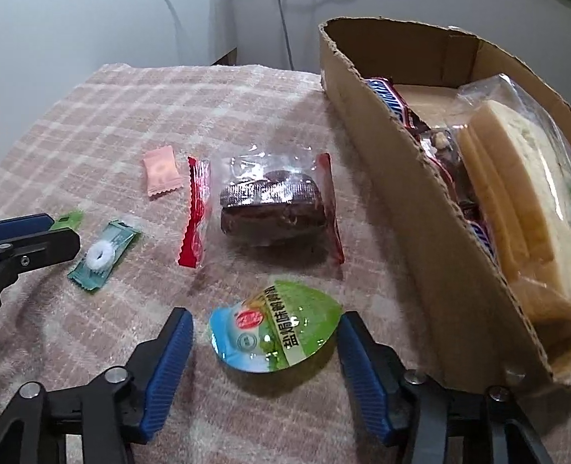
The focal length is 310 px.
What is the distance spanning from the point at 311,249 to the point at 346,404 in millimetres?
73

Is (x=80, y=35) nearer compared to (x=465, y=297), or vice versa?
(x=465, y=297)

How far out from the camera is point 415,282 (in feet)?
0.423

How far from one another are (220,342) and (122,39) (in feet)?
1.545

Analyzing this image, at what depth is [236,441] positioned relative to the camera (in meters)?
0.093

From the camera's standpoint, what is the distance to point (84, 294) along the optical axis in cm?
13.1

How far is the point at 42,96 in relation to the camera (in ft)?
0.870

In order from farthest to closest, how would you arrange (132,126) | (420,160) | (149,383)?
1. (132,126)
2. (420,160)
3. (149,383)

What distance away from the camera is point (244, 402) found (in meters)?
0.103

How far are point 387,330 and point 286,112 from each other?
16.8 centimetres

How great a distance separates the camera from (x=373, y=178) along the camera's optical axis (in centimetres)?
16.4

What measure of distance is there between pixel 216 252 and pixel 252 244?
0.058ft

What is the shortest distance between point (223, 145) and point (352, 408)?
6.67 inches

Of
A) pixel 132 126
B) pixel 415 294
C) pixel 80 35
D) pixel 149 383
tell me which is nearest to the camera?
pixel 149 383

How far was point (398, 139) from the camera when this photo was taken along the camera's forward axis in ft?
0.346

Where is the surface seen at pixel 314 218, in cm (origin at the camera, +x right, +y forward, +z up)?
(1.2, 12.9, 0.6)

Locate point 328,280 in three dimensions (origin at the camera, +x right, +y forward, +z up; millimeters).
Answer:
(19, 135, -21)

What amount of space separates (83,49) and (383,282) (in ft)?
1.467

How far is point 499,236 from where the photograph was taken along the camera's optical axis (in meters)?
0.102

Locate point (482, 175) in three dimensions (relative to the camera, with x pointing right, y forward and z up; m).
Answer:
(0.087, 0.113, 0.025)

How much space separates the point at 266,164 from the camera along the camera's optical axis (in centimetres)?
13.8

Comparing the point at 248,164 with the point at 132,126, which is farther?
the point at 132,126

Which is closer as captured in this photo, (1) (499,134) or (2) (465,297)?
(2) (465,297)
